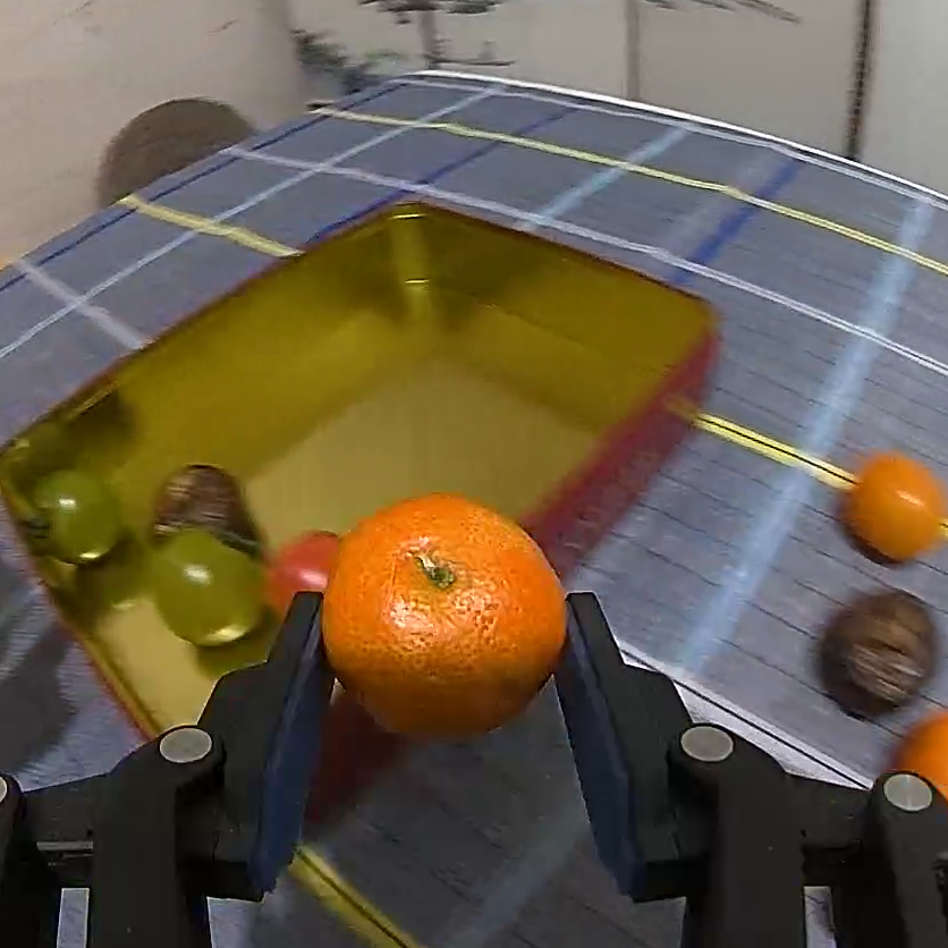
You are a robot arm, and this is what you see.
> The mandarin — how wide is it in reality (centimeters)? Tell me briefly.
The mandarin has a width of 4 centimetres.
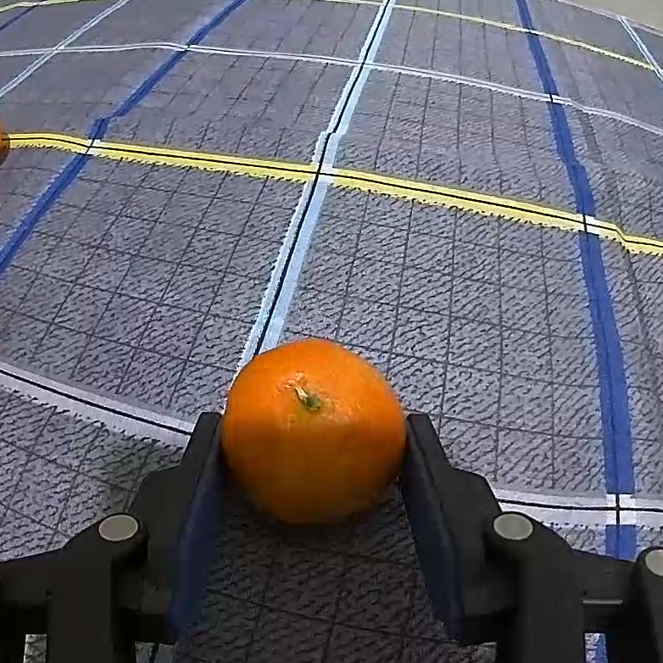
> The orange — how wide is it in reality (centimeters)? Tell me briefly.
The orange has a width of 4 centimetres.
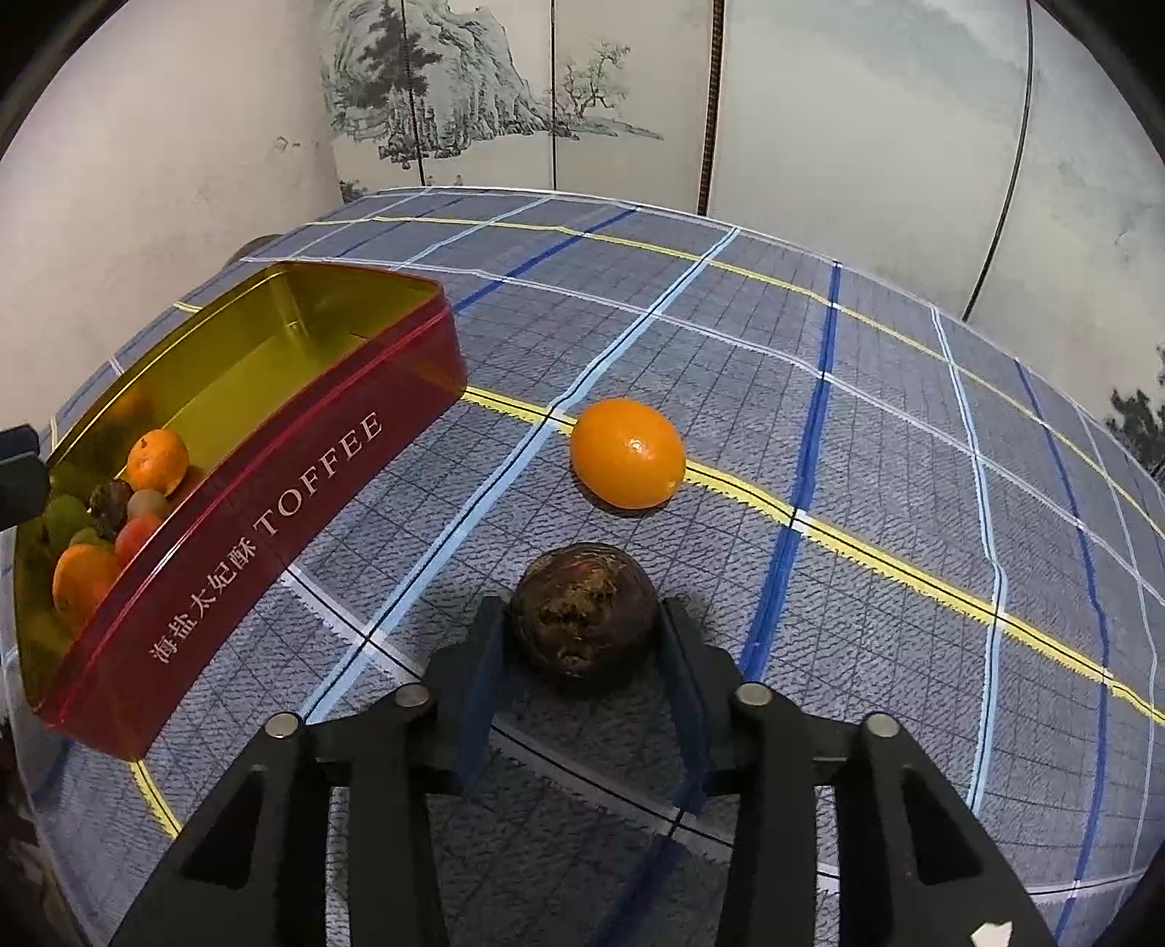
> The loose orange — how wide is it in reality (centimeters)? Tell me briefly.
The loose orange has a width of 4 centimetres.
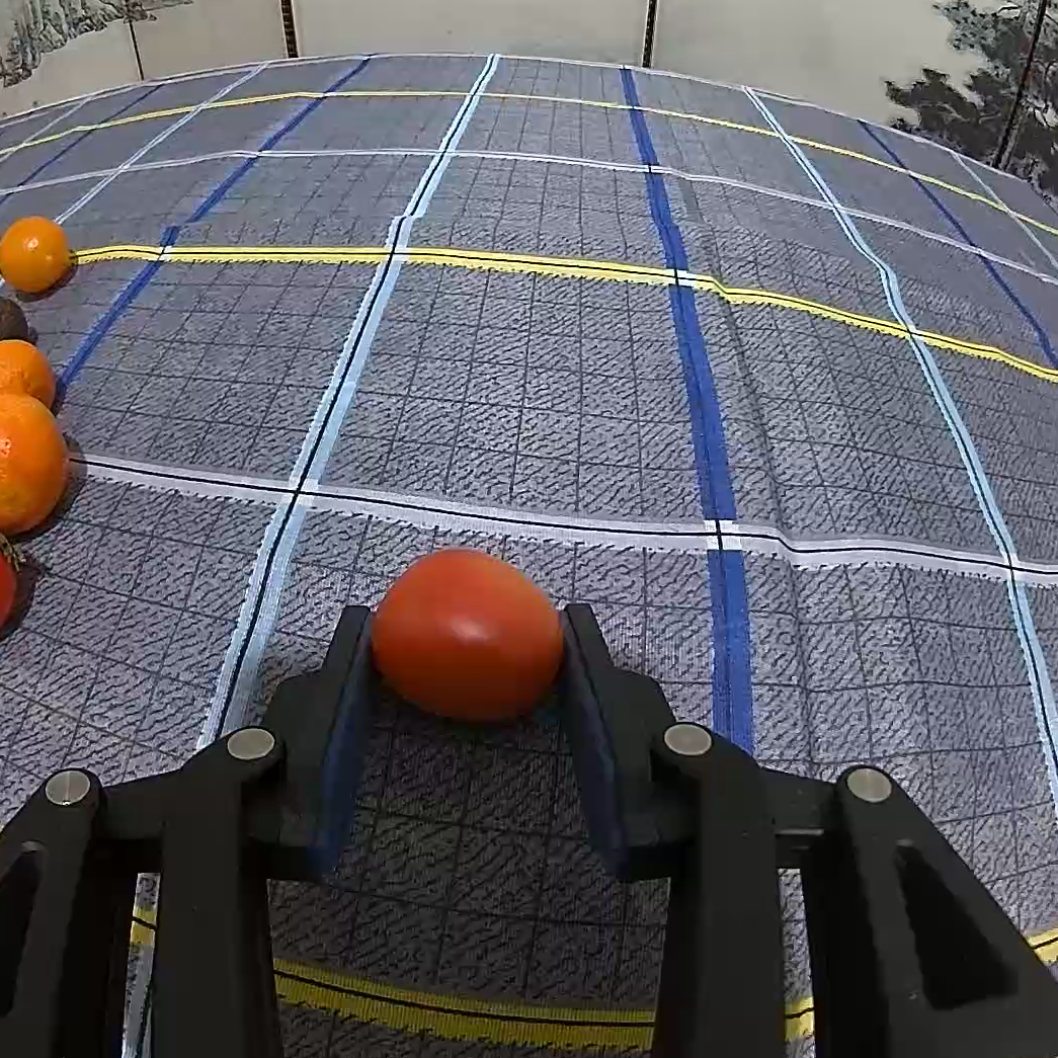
> The red tomato — how wide is it in reality (centimeters)? Tell me briefly.
The red tomato has a width of 3 centimetres.
